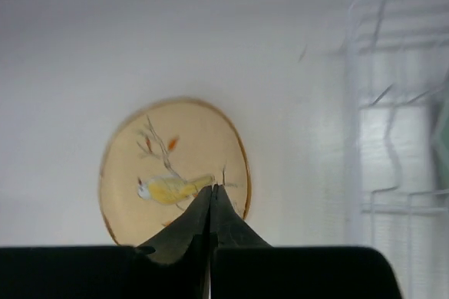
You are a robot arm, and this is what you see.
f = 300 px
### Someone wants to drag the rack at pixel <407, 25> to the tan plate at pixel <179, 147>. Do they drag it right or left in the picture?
Left

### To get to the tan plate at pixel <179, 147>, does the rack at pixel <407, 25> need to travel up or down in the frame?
Down

